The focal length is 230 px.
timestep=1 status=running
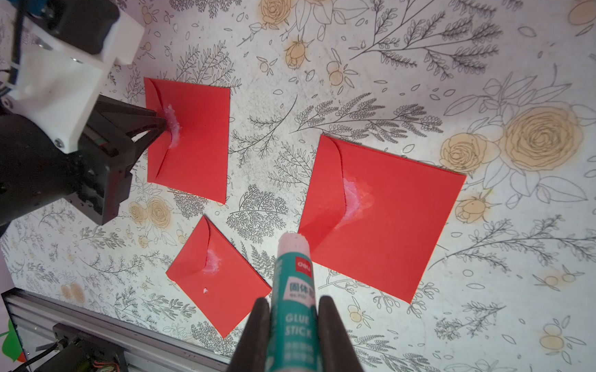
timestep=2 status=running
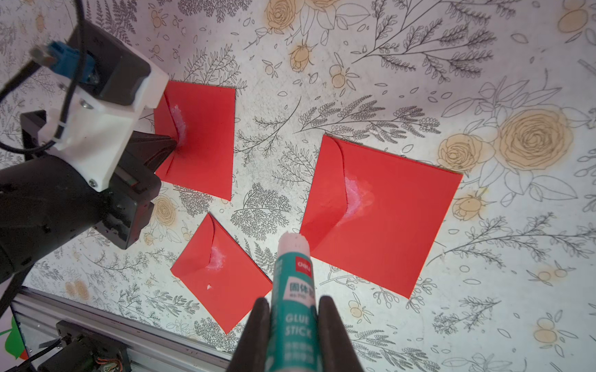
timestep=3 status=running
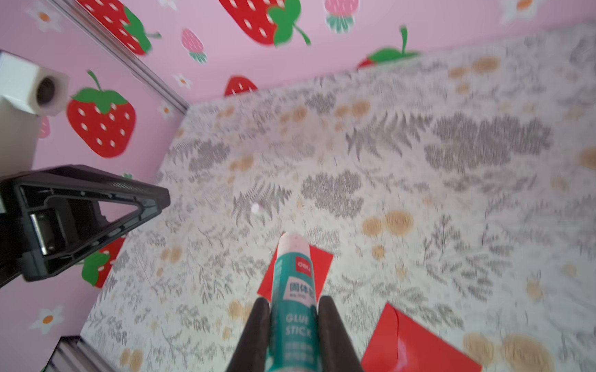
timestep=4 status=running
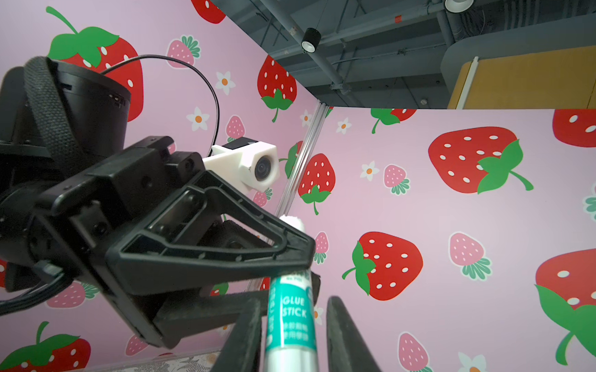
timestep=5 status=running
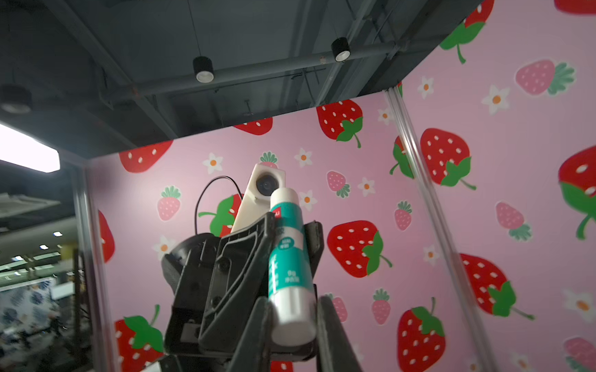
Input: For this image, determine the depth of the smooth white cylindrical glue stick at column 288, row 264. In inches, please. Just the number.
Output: 3.8
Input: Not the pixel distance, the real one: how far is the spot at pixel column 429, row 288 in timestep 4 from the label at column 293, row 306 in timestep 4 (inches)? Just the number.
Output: 22.2
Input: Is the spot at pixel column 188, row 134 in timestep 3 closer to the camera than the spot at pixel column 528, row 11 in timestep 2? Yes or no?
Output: No
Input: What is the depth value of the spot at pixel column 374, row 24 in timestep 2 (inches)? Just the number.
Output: 6.8
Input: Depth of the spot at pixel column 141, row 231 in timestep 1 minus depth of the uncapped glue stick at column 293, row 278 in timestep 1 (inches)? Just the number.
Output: 8.6
